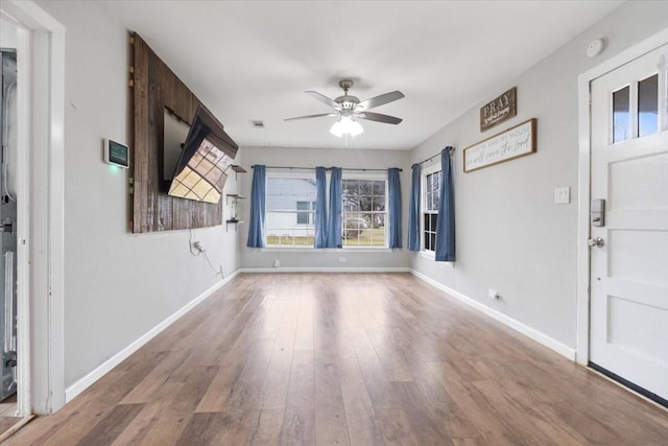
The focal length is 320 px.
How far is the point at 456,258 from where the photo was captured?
14.2ft

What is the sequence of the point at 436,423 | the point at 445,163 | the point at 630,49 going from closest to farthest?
the point at 436,423, the point at 630,49, the point at 445,163

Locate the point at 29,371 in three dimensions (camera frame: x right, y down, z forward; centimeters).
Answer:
(-161, 78, 167)

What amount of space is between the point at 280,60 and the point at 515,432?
10.1 feet

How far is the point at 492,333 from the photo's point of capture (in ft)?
9.68

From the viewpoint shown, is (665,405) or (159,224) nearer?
(665,405)

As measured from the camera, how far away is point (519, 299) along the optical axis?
3041 mm

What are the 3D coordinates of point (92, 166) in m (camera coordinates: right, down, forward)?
(-1.55, -0.36, 2.02)

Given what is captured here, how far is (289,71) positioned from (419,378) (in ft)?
9.21

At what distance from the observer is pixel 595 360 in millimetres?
2248

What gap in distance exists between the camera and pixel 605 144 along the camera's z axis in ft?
7.13

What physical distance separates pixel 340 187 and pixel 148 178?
3.94 m

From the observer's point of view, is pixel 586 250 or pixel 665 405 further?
pixel 586 250

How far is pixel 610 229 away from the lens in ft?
7.06

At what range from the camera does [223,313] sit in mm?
3508

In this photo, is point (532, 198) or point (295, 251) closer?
point (532, 198)

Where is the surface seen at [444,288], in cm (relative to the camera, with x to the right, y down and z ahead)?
(163, 97, 467)

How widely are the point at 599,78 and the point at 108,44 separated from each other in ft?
11.3

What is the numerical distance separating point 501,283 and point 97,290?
3.54 meters

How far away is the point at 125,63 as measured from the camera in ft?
7.80

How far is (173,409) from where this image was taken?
1742 mm

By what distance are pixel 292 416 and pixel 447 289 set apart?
3433mm

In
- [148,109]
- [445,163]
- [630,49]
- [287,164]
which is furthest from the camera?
[287,164]
